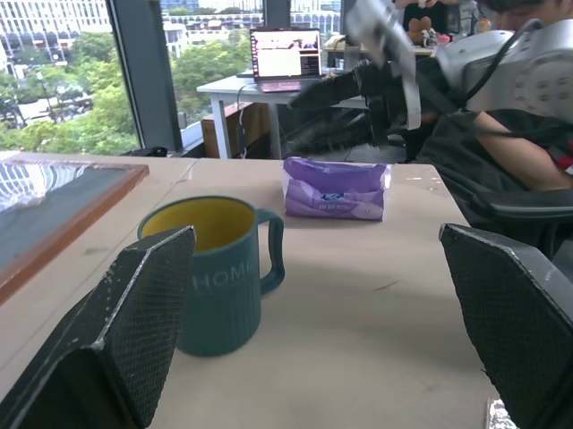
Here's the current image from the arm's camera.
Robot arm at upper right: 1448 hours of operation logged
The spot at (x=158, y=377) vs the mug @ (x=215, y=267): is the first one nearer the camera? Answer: yep
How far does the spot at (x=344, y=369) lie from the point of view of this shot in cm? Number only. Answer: 23.6
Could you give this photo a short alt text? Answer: A gripper's view of a tabletop with a mug and a purple packet, with a robot arm, a laptop and windows behind.
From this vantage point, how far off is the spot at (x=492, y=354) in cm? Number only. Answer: 7.7
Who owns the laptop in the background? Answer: The photo can't tell me who owns the laptop.
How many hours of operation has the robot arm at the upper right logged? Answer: The robot arm has logged 1448 hours of operation.
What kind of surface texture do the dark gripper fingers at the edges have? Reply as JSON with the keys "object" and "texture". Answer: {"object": "gripper fingers", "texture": "fine mesh-like grid"}
